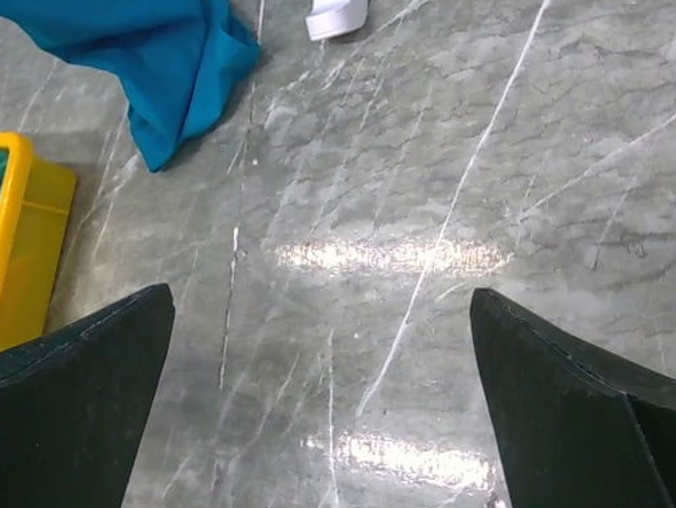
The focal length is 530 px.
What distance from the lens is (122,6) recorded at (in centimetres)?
34.5

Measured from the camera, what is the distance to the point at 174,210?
0.379 metres

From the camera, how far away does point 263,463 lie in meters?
0.313

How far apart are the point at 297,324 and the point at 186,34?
0.228 m

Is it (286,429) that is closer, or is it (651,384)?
(651,384)

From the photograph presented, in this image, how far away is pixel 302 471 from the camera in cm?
30.1

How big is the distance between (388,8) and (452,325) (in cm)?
19.8

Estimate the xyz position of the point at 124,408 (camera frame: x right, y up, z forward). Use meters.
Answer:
(-0.048, -0.035, 0.120)

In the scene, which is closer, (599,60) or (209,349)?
(599,60)

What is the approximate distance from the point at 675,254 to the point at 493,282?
0.265ft

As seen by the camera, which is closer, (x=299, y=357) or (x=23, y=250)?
(x=299, y=357)

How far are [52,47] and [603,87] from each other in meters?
0.337

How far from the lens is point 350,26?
30.9 centimetres

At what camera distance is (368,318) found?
296mm

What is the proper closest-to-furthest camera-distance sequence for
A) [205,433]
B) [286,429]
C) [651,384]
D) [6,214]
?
[651,384] < [286,429] < [205,433] < [6,214]

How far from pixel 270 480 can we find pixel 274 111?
232 mm

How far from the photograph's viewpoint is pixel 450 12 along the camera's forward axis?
0.301 meters

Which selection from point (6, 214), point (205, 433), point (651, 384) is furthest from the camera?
point (6, 214)

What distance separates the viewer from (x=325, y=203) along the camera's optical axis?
32.0cm

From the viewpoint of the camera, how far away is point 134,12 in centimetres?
34.9

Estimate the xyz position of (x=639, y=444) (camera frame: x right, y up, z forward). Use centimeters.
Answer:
(3.9, -2.4, 6.7)

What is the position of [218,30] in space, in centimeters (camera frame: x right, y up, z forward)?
(-7.8, 14.6, 33.7)

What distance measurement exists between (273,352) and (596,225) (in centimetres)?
19.3
